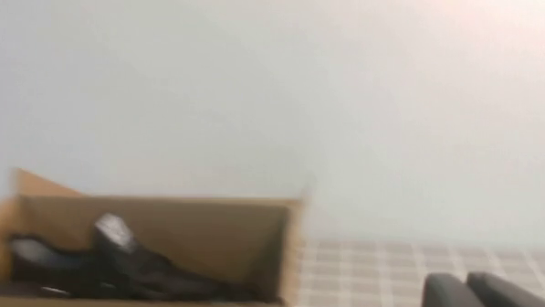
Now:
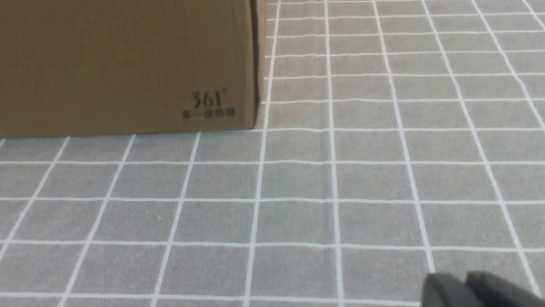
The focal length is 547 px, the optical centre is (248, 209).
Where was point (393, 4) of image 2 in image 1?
[400, 301]
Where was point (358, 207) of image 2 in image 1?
out of view
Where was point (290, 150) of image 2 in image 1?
out of view
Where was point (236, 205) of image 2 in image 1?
out of view
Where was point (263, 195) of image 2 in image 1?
out of view
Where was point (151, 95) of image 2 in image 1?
out of view
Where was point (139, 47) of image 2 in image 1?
out of view
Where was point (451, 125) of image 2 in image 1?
out of view
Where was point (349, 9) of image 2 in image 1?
[361, 302]
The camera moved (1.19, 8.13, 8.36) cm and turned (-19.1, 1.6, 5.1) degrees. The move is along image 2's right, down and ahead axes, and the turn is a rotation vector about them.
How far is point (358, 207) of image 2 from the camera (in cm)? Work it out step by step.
Same point in image 1: out of view, so can't triangulate
Depth by eye ≈ 33.0 cm
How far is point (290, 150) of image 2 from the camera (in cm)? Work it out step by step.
Same point in image 1: out of view, so can't triangulate
Depth by eye ≈ 37.8 cm
